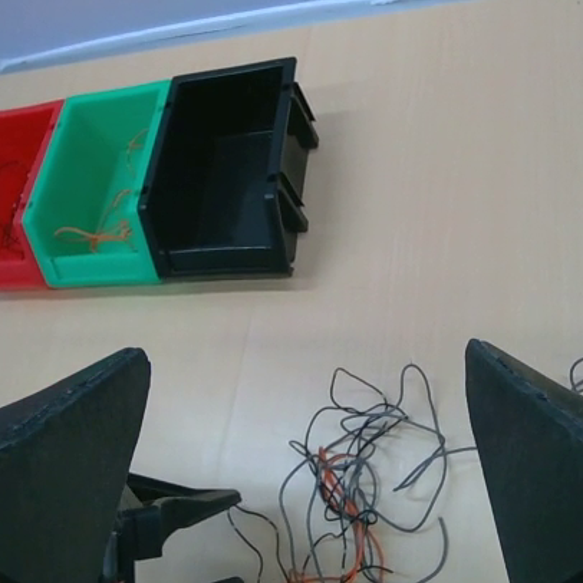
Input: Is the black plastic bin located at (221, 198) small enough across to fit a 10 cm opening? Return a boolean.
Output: false
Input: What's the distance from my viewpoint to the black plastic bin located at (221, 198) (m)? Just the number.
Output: 0.532
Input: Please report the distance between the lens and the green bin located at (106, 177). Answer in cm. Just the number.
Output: 58.6
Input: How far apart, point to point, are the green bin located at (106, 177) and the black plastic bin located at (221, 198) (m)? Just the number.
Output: 0.144
